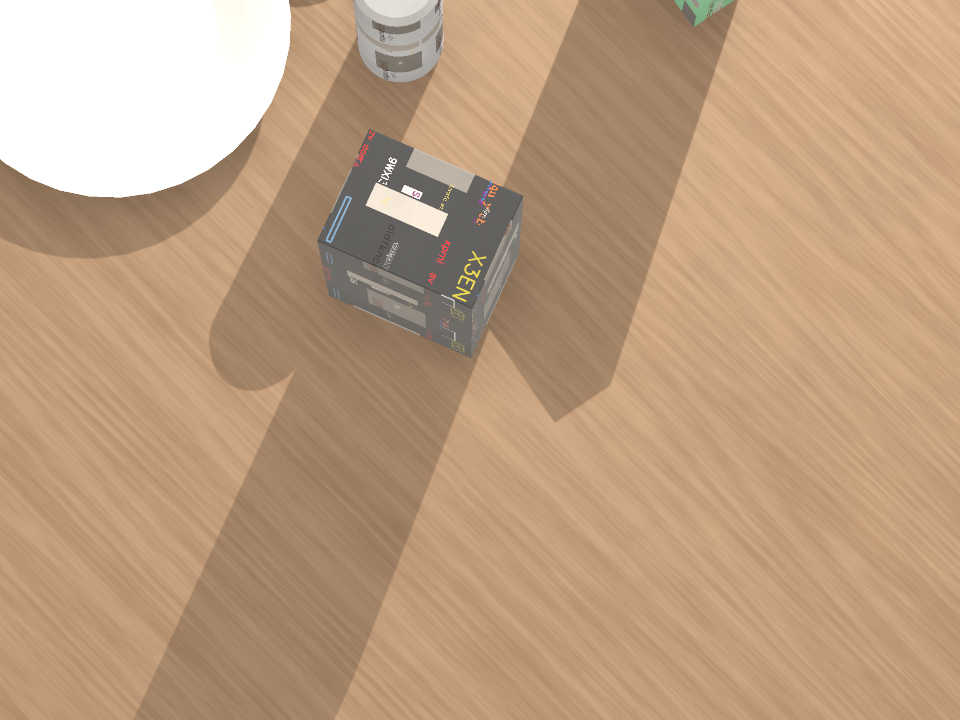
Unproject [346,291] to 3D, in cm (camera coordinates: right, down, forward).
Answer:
(-8.0, -4.1, 188.6)

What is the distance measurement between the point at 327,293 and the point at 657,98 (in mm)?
239

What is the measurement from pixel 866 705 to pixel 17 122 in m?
0.629

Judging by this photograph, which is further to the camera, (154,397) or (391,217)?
(154,397)

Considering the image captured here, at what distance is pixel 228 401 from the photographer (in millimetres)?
1916

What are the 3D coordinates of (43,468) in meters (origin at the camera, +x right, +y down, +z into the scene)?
(-0.266, 0.066, 1.909)

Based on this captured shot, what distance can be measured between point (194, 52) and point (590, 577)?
0.408 m

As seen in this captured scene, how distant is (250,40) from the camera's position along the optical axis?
76.49 inches

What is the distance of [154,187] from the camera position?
1915mm

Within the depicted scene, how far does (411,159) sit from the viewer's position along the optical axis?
5.831 ft

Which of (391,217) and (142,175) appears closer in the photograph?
(391,217)

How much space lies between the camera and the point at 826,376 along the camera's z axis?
1921mm

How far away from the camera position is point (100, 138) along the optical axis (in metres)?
1.938

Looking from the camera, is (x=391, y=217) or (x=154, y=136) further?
(x=154, y=136)

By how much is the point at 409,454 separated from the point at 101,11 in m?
0.338

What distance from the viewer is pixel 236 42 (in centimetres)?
194.7

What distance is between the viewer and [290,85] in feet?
6.401
